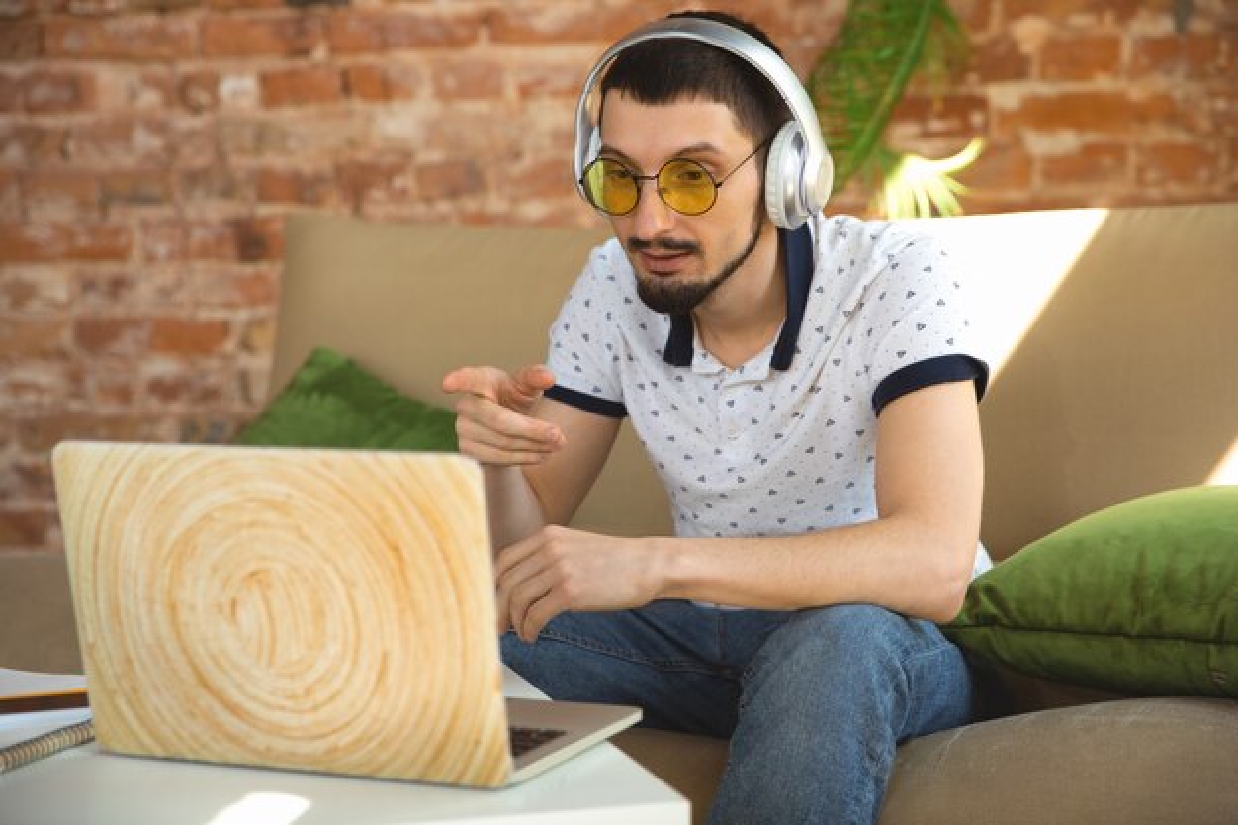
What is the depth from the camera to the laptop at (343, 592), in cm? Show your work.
Edges: (88, 692), (638, 710)
Real size parallel to the image plane ~ 35.5 cm
Apparent size = sqrt((638 - 88)**2 + (710 - 692)**2) = 550 px
Focal length ~ 1650 px
Depth = focal length * real size / apparent size = 1650 * 35.5 / 550 = 106.5 cm
